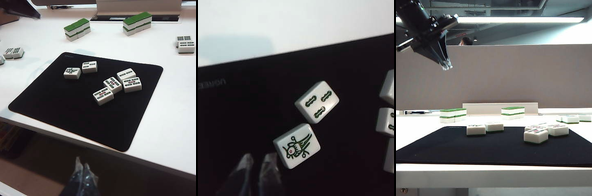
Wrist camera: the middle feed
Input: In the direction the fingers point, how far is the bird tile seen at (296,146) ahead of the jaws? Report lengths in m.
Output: around 0.120 m
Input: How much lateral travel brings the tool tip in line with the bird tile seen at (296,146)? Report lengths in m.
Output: 0.027 m to the right
